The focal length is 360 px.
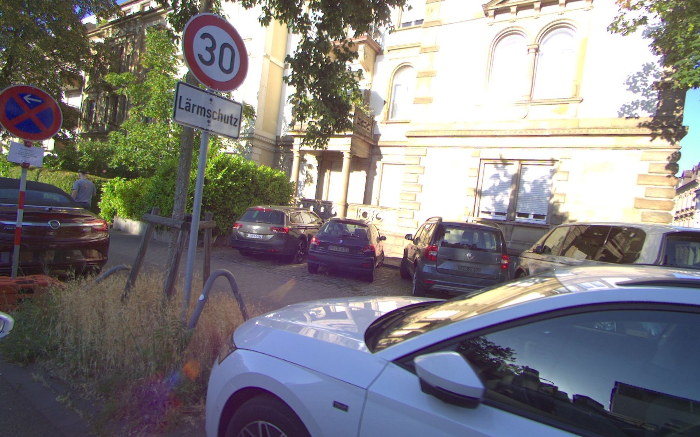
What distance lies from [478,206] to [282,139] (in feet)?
35.2

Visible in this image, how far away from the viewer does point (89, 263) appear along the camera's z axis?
516 cm

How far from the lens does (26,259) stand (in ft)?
14.2

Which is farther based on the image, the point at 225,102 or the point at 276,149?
the point at 276,149

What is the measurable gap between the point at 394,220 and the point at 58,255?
406 inches

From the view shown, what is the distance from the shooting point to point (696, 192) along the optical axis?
47.8m

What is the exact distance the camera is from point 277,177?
12.7m

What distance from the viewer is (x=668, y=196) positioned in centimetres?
934

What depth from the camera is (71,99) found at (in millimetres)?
31565

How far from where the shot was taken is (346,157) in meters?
14.3

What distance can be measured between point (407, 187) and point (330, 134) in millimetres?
8852

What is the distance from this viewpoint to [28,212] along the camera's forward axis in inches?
172

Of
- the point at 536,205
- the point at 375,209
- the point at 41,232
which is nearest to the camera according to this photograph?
the point at 41,232

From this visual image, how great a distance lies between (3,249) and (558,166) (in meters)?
12.3

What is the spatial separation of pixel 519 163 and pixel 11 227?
11888 millimetres

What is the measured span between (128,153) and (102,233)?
29.5 ft

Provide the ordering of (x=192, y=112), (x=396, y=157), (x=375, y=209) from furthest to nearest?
(x=396, y=157) > (x=375, y=209) > (x=192, y=112)

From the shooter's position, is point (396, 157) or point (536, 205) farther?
point (396, 157)

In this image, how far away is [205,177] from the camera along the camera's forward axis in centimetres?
1032

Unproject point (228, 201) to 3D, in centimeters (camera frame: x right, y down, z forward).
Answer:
(-371, -78, 1084)

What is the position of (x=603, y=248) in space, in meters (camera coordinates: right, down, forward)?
(3.96, 0.31, 5.64)

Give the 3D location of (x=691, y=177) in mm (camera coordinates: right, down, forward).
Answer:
(51835, -7507, 54901)

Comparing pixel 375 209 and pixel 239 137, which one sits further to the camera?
pixel 375 209
